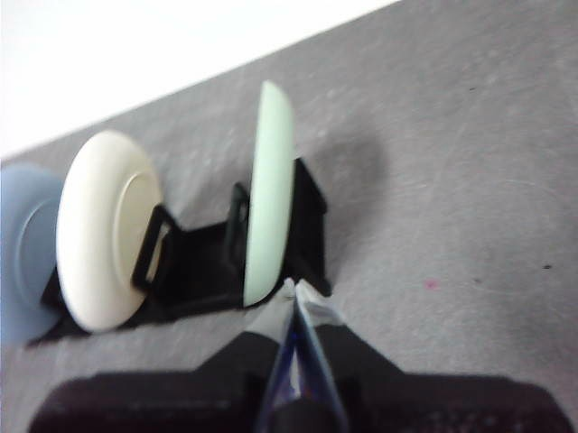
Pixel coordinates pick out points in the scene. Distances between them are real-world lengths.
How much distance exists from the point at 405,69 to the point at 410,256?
0.297 meters

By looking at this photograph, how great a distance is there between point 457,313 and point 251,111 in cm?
44.6

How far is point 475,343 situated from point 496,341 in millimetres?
15

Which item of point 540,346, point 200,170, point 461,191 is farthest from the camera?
point 200,170

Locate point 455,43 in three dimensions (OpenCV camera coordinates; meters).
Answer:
(0.212, -0.228, 0.544)

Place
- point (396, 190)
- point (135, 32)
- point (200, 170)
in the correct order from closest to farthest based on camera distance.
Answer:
point (396, 190)
point (200, 170)
point (135, 32)

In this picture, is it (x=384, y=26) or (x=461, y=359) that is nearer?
(x=461, y=359)

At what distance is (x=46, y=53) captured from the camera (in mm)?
757

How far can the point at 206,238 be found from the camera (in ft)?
1.614

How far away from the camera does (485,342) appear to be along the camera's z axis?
0.309 meters

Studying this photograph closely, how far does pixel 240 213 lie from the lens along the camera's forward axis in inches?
16.95

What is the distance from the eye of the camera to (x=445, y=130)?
457 mm

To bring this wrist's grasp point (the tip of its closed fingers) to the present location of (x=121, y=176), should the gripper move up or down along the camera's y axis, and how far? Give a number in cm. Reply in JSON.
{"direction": "up", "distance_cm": 6.1}

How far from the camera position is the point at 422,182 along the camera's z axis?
42.5 cm

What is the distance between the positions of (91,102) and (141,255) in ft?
1.875

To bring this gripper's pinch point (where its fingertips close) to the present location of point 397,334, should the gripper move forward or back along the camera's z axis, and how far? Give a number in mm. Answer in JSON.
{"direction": "forward", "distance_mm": 205}

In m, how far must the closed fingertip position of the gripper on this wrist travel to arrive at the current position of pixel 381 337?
0.234

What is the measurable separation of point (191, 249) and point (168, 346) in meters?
0.118

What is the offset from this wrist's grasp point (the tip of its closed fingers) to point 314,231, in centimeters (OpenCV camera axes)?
(1.8, -1.0, 26.6)

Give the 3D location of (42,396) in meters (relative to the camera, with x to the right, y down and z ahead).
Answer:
(-0.279, 0.201, 0.449)

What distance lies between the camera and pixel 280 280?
1.248 ft

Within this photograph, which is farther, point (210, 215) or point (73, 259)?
point (210, 215)

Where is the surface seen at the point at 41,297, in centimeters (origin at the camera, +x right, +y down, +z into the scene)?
(-26.8, 8.6, 43.0)

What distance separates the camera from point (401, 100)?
1.698ft

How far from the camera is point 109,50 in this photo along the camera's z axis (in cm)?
75.5

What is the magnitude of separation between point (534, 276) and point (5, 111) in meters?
0.992

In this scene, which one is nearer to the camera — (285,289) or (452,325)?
(285,289)
